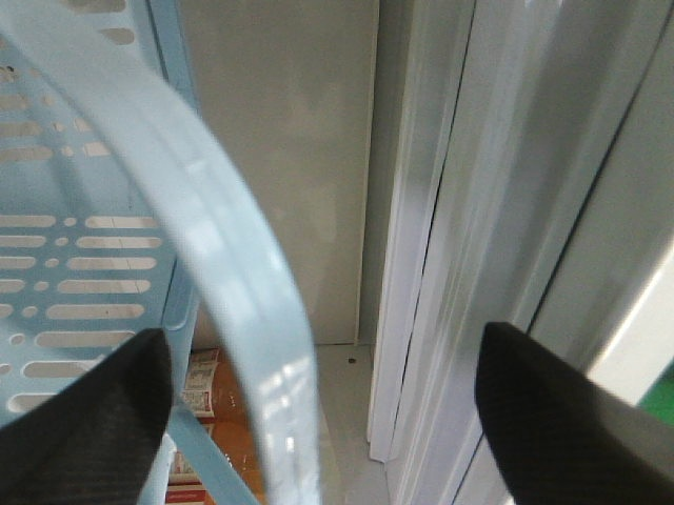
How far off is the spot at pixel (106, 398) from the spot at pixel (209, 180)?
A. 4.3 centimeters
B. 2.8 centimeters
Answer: A. 4.3 centimeters
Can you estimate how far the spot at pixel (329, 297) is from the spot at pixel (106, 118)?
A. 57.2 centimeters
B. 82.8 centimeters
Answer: A. 57.2 centimeters
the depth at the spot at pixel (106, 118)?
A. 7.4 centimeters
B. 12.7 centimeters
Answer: A. 7.4 centimeters
